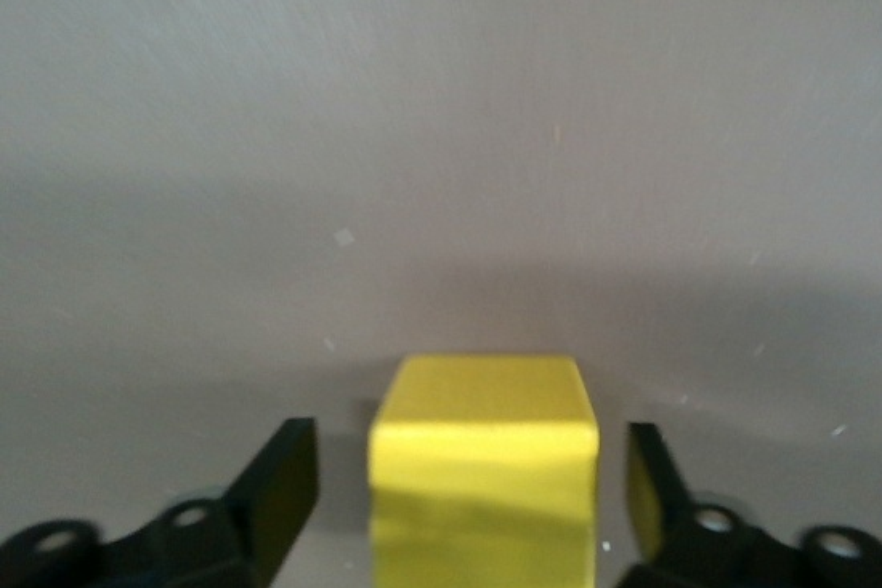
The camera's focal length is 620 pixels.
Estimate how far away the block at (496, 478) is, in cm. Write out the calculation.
Real size ≈ 4.7 cm
Endpoints: (369, 478), (595, 478)
Size in pixels = 595 - 369 = 226 px
Depth = focal length × real size / size in pixels = 620 × 4.7 / 226 = 12.9 cm
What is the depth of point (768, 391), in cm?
18.2
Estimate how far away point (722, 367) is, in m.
0.181
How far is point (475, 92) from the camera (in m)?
0.173
